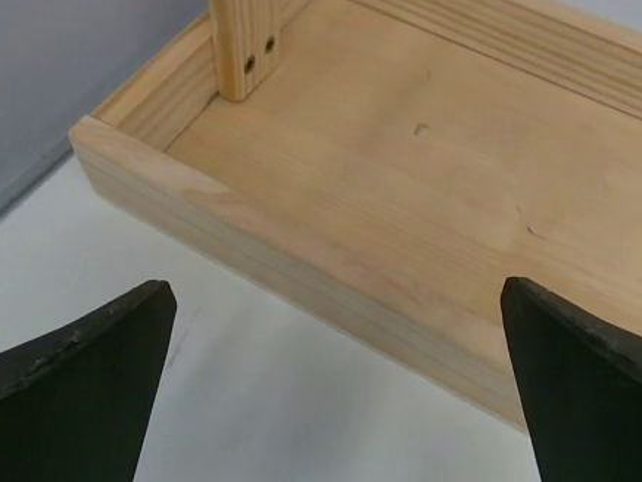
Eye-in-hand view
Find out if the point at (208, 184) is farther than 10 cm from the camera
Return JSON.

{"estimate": true}

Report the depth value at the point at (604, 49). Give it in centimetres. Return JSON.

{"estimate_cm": 32.7}

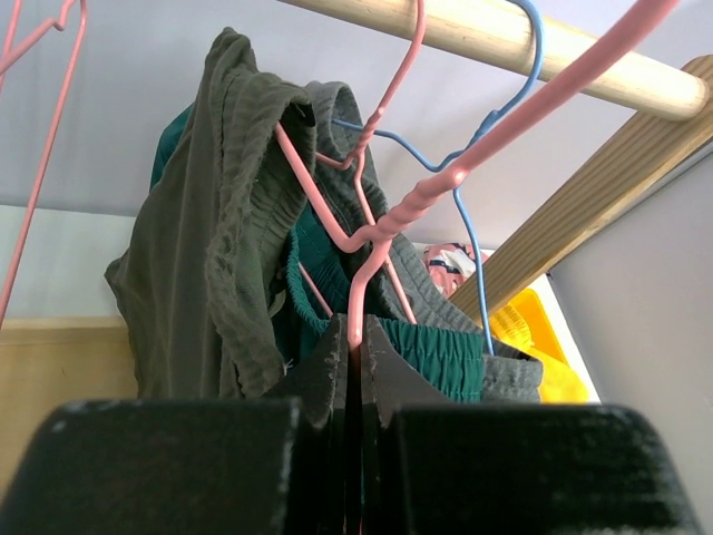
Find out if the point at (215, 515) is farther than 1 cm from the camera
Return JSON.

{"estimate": true}

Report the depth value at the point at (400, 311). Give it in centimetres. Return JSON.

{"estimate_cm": 30.8}

